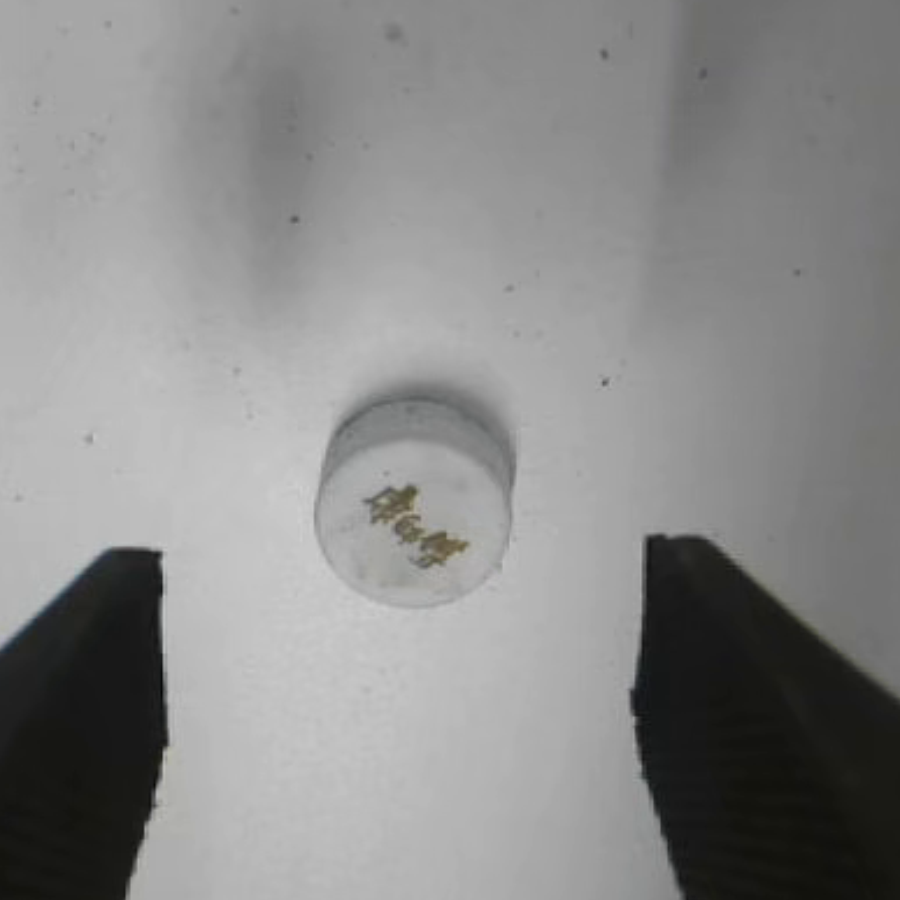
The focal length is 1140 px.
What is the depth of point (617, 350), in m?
0.168
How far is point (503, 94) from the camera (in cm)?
15.3
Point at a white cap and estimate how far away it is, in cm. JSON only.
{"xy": [417, 477], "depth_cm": 16.6}
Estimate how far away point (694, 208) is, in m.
0.158
